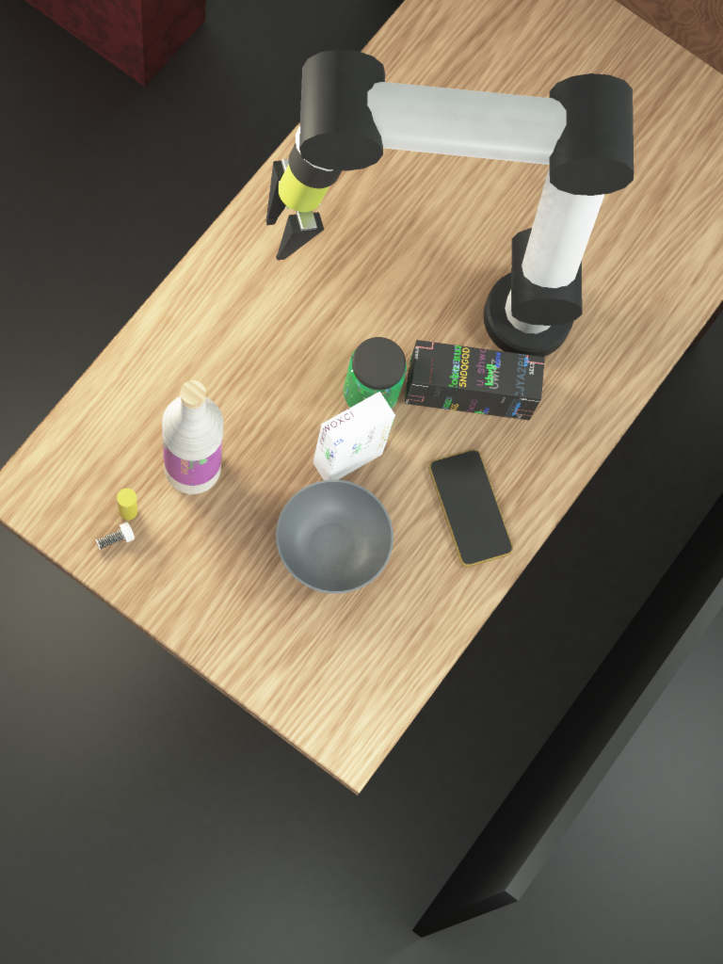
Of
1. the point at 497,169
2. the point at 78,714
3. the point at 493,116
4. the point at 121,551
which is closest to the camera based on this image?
the point at 493,116

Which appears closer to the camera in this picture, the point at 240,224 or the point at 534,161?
the point at 534,161

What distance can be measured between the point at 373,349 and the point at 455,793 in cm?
105.9

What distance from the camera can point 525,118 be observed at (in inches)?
78.40

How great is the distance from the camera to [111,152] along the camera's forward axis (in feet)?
11.27

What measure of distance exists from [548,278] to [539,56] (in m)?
0.50

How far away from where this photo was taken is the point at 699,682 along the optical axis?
10.638 ft

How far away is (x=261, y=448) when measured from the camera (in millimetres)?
2452

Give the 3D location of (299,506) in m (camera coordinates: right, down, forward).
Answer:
(-0.082, 0.033, 2.405)

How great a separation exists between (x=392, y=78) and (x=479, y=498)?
64.3 centimetres

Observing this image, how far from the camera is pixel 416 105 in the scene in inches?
78.82

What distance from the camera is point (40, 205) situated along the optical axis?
11.121 feet

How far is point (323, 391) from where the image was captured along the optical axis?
97.78 inches

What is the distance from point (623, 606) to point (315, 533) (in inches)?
39.92

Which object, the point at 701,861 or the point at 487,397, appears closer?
the point at 487,397

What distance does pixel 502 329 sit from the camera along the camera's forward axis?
2496mm

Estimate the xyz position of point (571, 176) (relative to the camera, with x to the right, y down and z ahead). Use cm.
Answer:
(23.2, -33.7, 200.6)
